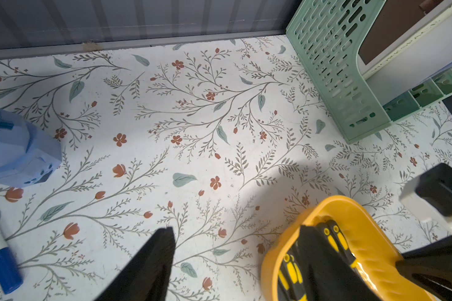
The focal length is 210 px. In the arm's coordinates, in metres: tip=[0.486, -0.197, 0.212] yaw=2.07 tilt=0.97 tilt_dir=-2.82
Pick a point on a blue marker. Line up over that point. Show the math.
Blue marker: at (4, 259)
Where the gripper would land: (195, 236)
Error right in the picture ≈ -0.182 m
Error up in the picture ≈ -0.018 m
Picture right, in the arm's axes = (cos(yaw), sin(yaw)) = (cos(2.07), sin(2.07)) = (-0.479, 0.878)
Picture up, in the arm's axes = (-sin(yaw), cos(yaw)) = (-0.878, -0.479)
Move = error right × picture right + error up × picture up = -0.182 × (-0.479, 0.878) + (-0.018) × (-0.878, -0.479) = (0.103, -0.151) m
New position = tip + move = (0.486, -0.197) + (0.103, -0.151) = (0.589, -0.348) m
Distance to move = √(0.103² + (-0.151)²) = 0.183 m
Lined up before the move (within 0.02 m)? 0.183 ≥ 0.02, so no
